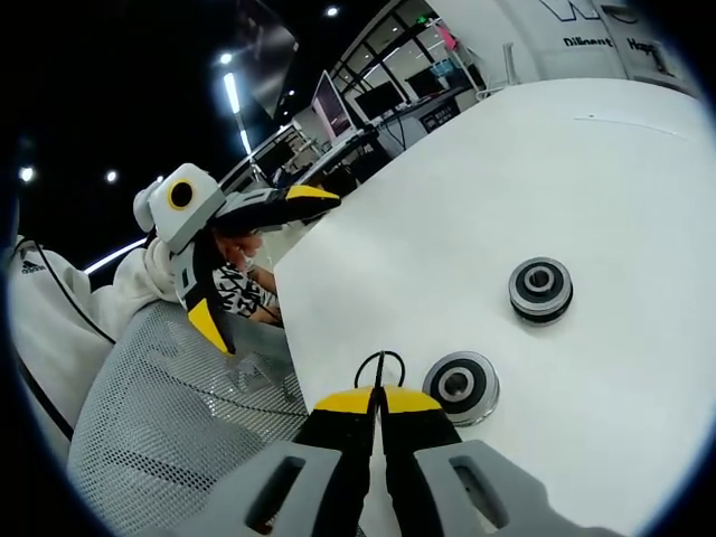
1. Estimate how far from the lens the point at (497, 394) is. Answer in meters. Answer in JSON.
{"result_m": 0.09}
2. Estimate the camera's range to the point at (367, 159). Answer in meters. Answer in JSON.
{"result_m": 2.58}
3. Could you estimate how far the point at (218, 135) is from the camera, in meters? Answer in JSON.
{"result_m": 3.27}
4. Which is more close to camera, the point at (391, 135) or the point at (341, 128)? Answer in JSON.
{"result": "point at (341, 128)"}
